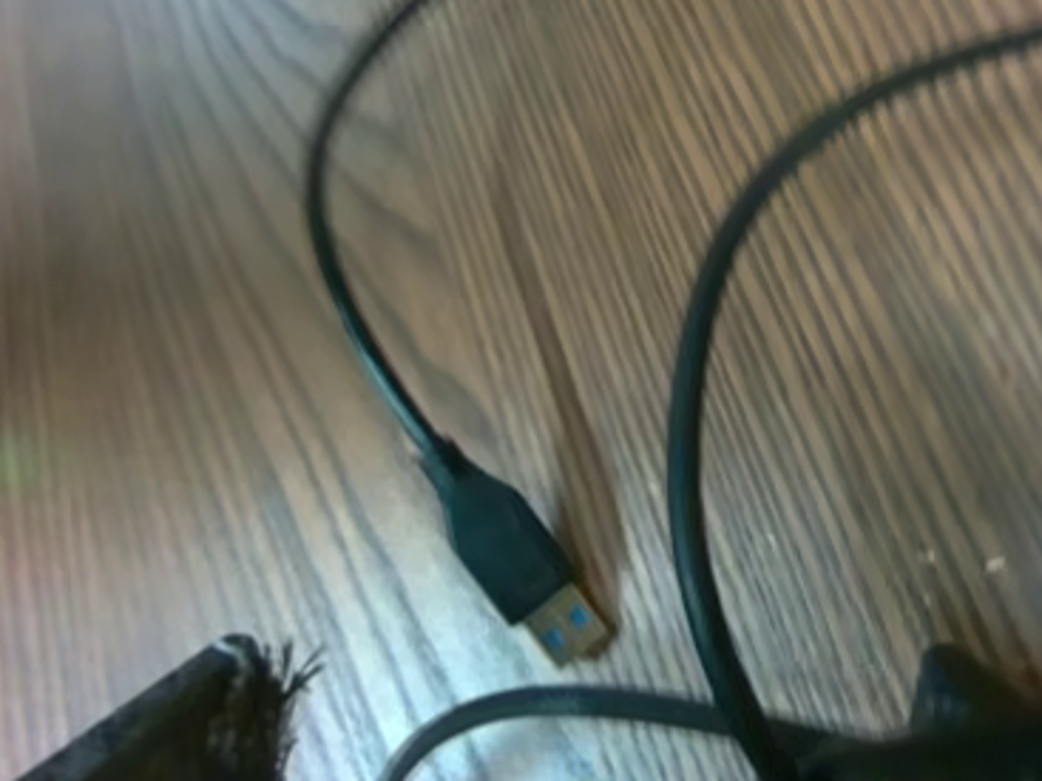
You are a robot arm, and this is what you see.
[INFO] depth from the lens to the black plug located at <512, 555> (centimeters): 18
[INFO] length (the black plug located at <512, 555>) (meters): 0.05
